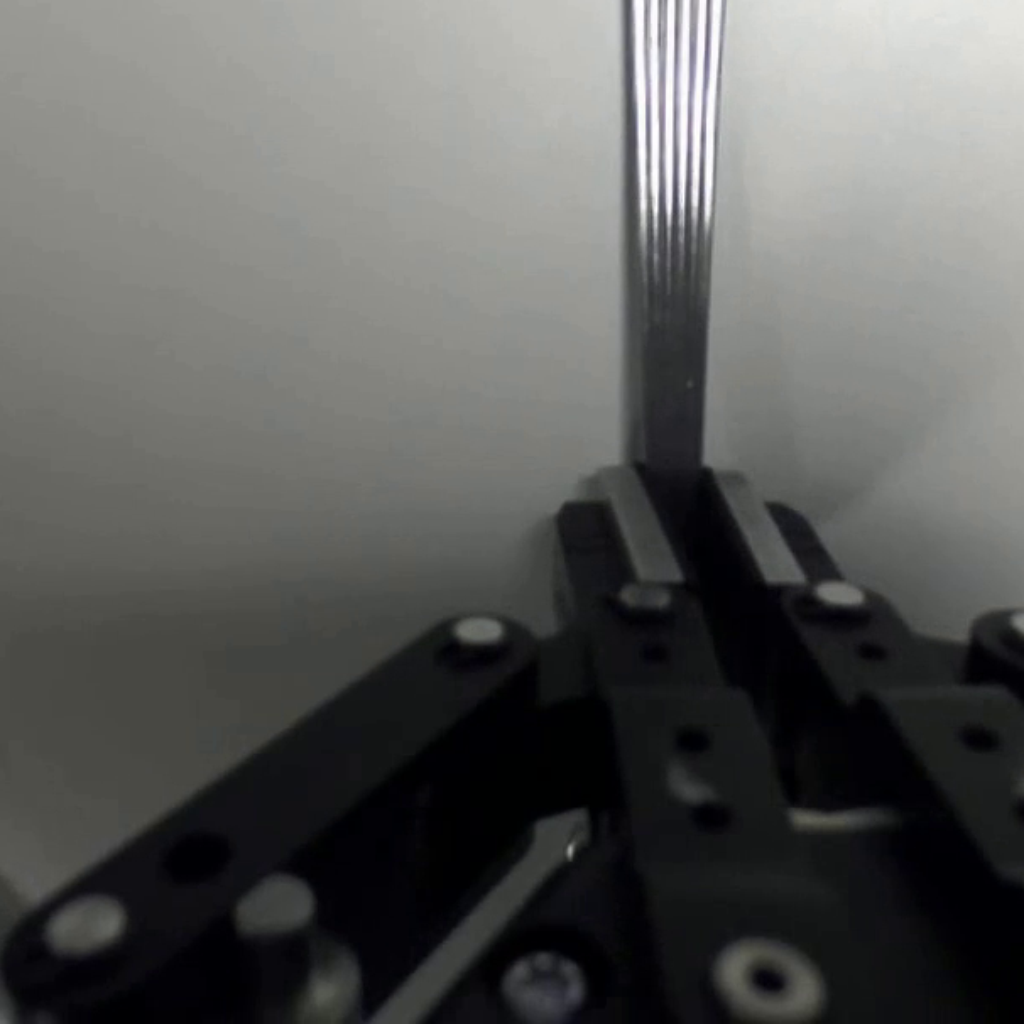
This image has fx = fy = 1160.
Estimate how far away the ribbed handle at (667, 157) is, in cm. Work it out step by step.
True size ≈ 1.3 cm
Edges: (623, 155), (718, 160)
Size in pixels = √((718 − 623)² + (160 − 155)²) = 95 px
Depth = focal length × true size ÷ size in pixels = 1160 × 1.3 ÷ 95 = 15.9 cm
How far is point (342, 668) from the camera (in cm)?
18.3
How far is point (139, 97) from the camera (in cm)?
17.2
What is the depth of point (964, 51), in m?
0.155
